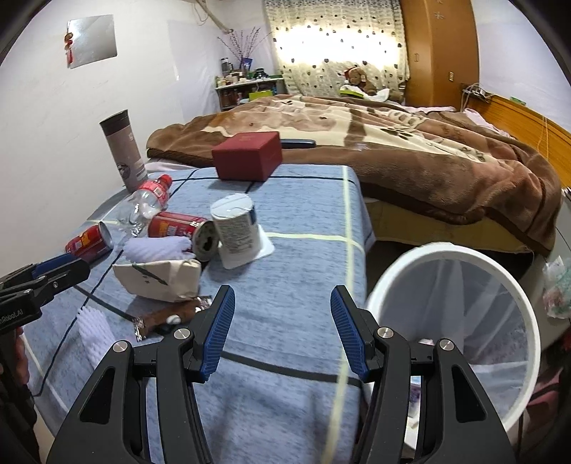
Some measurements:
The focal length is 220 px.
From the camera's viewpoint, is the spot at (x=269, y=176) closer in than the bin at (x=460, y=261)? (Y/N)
N.
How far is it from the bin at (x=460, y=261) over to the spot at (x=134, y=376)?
That's roughly 31.7 centimeters.
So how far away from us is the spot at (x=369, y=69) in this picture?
The depth is 176.2 centimeters.
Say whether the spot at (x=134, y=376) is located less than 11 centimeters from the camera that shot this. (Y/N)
Y.
